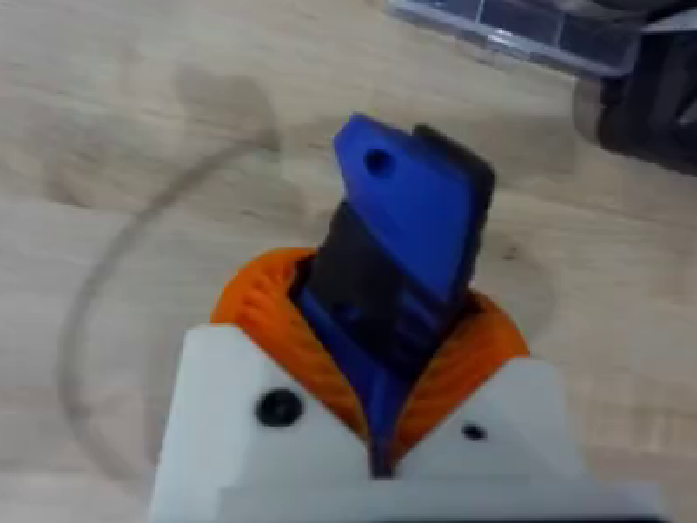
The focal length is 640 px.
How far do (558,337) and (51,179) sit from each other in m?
0.284

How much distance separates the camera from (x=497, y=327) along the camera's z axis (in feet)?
0.565

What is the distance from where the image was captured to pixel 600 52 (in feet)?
1.030

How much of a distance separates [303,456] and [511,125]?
26.5cm

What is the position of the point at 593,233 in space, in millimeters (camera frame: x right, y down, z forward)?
(142, -16, 363)

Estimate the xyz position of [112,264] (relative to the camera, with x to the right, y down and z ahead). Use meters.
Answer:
(-0.117, 0.002, 0.321)

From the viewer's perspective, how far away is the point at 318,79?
327mm

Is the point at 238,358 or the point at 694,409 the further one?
the point at 694,409

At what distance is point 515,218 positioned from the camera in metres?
0.354

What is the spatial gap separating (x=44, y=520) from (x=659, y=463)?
0.348 meters

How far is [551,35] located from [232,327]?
23.4cm

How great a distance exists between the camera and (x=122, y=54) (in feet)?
1.017

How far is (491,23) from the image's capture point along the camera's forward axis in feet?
0.999

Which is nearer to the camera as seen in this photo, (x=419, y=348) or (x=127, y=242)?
(x=419, y=348)

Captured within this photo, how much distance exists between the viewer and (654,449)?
0.385m

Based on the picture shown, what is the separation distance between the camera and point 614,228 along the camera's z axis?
36.5cm

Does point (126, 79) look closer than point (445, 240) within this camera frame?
No

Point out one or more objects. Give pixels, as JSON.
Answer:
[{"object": "clear plastic parts box", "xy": [504, 11]}]
